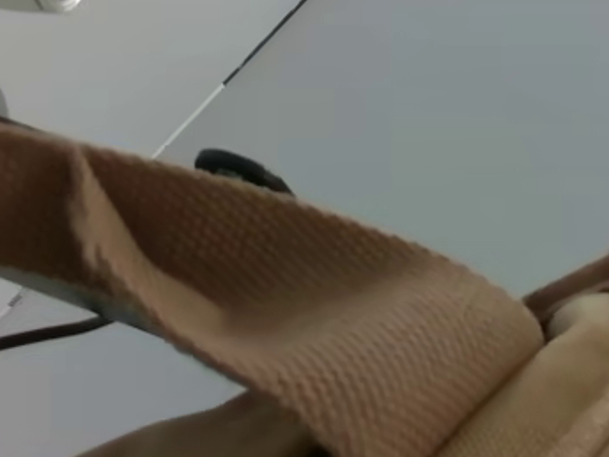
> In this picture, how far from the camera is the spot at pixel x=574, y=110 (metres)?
In camera coordinates, the spot at pixel x=574, y=110 has a depth of 0.790 m.
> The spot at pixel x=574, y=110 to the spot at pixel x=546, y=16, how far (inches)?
The estimated distance from the spot at pixel x=546, y=16 to the spot at pixel x=574, y=110 is 4.3 in.
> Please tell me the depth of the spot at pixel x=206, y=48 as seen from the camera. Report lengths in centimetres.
The spot at pixel x=206, y=48 sits 93.3 cm from the camera.
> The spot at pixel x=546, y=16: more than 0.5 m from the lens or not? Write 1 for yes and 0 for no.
1
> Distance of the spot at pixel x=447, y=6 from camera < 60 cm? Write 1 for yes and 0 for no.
0
